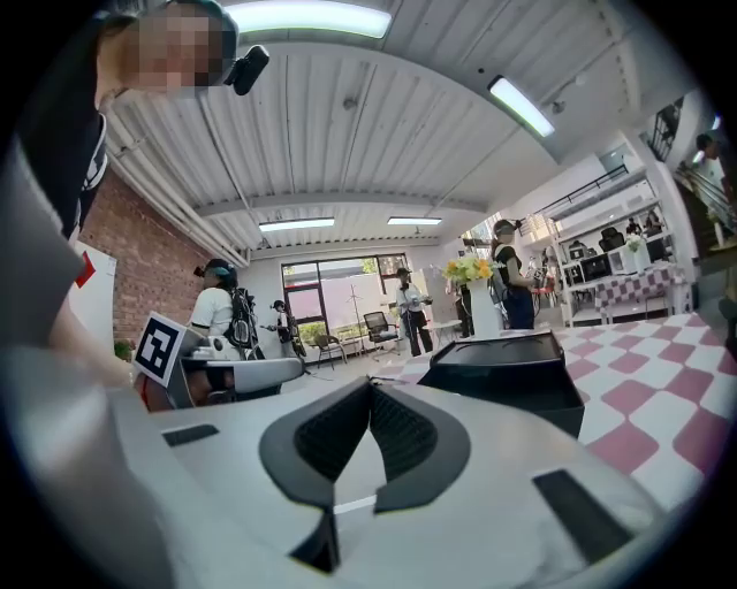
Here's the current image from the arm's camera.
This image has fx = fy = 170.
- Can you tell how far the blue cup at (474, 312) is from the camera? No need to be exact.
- This image doesn't seem to have a blue cup in it.
